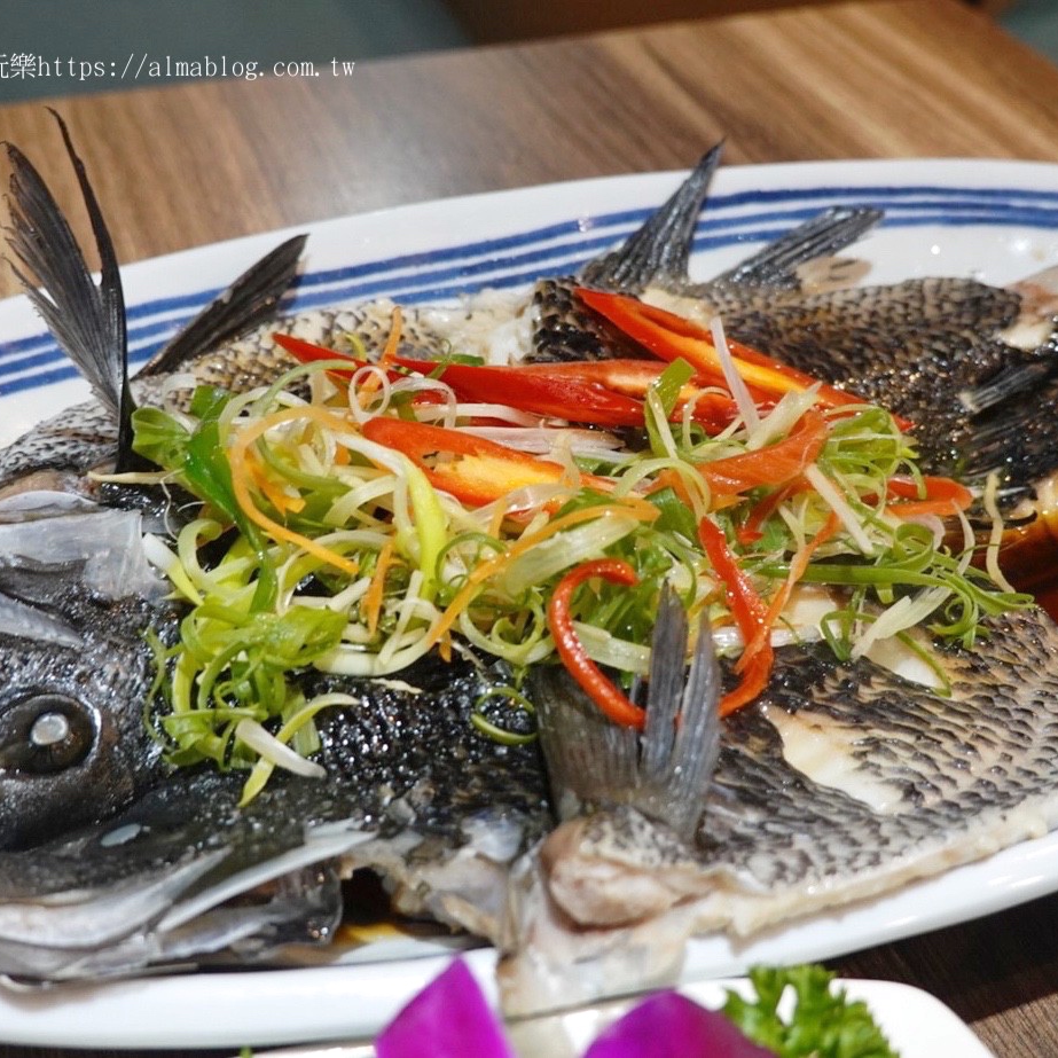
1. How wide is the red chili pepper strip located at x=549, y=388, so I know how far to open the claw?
1.1 centimeters
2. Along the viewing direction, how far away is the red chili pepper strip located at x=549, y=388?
34.0 centimeters
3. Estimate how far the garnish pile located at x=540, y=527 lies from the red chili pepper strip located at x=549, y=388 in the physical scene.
4.9 centimeters
